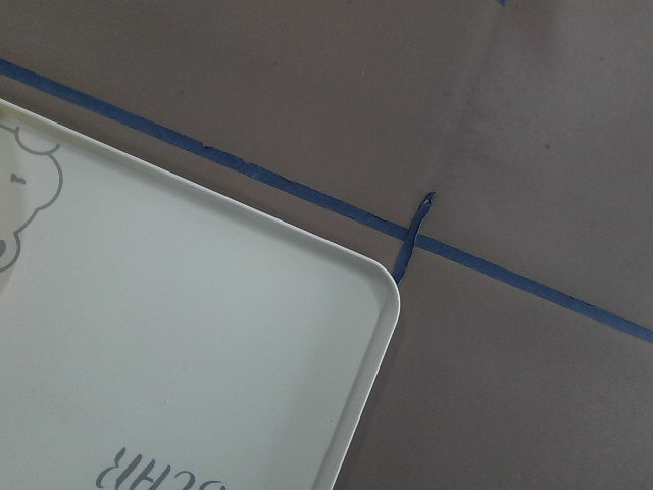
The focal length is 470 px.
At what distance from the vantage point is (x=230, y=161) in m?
0.345

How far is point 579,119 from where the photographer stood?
15.10 inches

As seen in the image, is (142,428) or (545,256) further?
(545,256)

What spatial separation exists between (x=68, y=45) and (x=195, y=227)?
0.158 metres

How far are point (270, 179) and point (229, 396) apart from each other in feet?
0.516

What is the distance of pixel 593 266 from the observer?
1.232ft

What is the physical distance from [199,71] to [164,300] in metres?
0.167

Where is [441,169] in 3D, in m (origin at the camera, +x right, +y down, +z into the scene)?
(0.088, -0.060, 0.365)

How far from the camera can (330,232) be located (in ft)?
1.149

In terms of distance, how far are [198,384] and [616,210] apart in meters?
0.350

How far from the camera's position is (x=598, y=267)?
376mm

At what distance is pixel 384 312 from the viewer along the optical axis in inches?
13.62

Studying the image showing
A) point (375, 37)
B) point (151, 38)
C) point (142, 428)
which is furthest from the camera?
point (375, 37)

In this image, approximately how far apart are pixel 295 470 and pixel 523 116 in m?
0.318

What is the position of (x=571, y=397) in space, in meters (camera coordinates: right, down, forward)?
(0.189, 0.116, 0.365)

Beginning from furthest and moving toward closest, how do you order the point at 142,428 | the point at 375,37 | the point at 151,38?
the point at 375,37 → the point at 151,38 → the point at 142,428

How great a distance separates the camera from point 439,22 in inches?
14.74

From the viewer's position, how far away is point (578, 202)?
0.378 metres

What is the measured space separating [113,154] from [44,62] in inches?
3.29

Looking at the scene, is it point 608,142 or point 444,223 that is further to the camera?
point 608,142

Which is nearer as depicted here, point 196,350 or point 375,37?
point 196,350

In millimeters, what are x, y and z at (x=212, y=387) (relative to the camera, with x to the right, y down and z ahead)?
(-79, 97, 329)

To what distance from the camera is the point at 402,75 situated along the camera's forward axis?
367 mm
